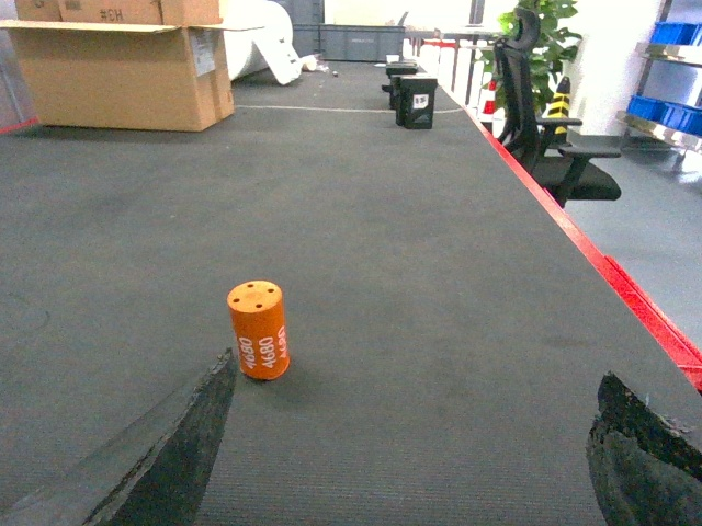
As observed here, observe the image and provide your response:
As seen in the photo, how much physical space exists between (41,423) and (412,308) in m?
0.353

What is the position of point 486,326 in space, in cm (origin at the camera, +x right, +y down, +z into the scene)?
(13.4, 5.6, 46.8)

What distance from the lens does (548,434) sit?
0.351 metres

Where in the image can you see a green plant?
(543, 27)

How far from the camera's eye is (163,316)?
0.469 meters

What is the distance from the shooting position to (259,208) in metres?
0.733

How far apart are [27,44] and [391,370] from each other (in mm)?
1244

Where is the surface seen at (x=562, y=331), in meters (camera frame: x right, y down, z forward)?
(0.213, 0.062, 0.464)

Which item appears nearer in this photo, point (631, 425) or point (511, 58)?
point (631, 425)

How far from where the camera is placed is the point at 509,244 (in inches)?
25.22

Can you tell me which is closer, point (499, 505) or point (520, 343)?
point (499, 505)

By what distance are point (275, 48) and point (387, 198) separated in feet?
4.452

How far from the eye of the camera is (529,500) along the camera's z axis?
1.012 feet

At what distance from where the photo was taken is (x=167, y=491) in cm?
7.3

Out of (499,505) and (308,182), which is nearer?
(499,505)

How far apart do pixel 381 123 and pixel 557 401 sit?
1073 millimetres

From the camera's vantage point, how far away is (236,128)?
1200mm

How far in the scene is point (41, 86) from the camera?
3.660ft
